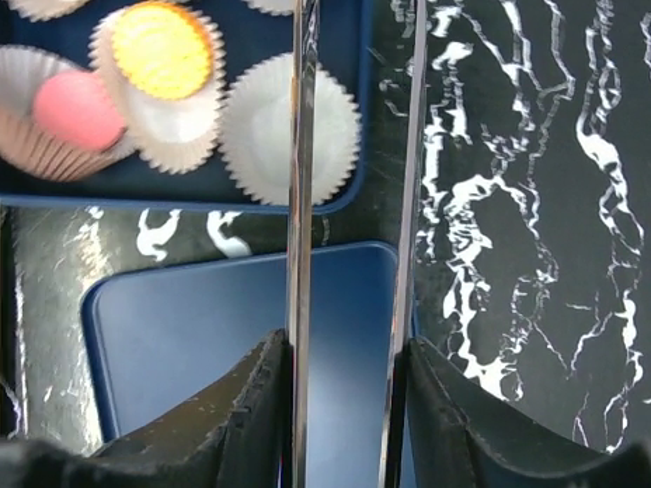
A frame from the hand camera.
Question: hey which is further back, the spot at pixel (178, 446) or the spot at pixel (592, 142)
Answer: The spot at pixel (592, 142)

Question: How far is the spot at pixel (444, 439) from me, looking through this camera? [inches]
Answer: Approx. 3.2 inches

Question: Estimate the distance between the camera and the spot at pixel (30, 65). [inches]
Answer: Approx. 11.1 inches

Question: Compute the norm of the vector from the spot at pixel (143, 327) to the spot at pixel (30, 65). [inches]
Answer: Approx. 5.8 inches

